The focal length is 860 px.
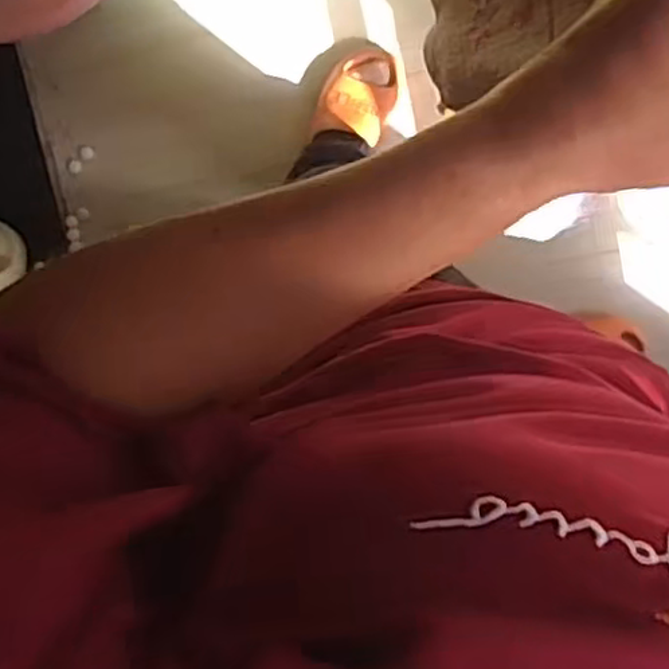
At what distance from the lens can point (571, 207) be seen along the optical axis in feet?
1.451

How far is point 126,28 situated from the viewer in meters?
1.216

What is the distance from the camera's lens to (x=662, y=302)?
1.348m

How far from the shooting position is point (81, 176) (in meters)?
1.298

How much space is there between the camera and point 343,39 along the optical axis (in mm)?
1203

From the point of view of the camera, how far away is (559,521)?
0.688ft

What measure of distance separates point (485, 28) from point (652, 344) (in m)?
1.024

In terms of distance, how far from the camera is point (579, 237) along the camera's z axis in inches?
51.61

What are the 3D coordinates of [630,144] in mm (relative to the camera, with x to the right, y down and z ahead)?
(85, -55, 240)

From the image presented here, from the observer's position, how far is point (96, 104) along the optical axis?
4.144ft

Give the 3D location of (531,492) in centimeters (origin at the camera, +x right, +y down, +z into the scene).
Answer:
(4.6, 3.5, 21.6)

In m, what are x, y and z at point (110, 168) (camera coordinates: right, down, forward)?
(-0.345, -0.261, 1.294)

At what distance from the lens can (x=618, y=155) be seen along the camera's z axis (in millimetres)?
243
